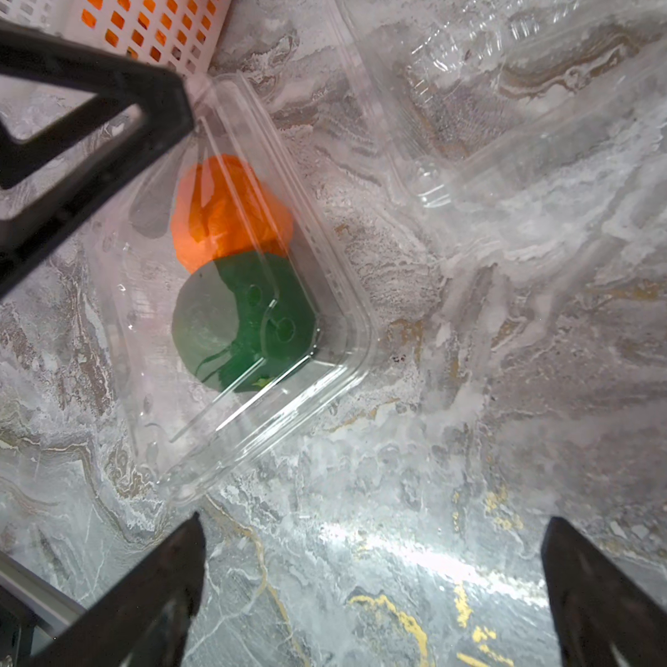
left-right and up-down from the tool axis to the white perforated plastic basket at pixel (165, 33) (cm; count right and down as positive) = -13.9, -14.1
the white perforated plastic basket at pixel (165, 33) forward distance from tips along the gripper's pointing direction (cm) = 24.6
